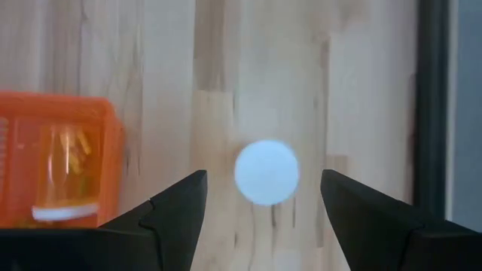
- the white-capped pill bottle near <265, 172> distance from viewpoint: 16.6 centimeters
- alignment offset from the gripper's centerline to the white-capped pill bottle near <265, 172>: right: 0.5 centimeters, down: 2.5 centimeters
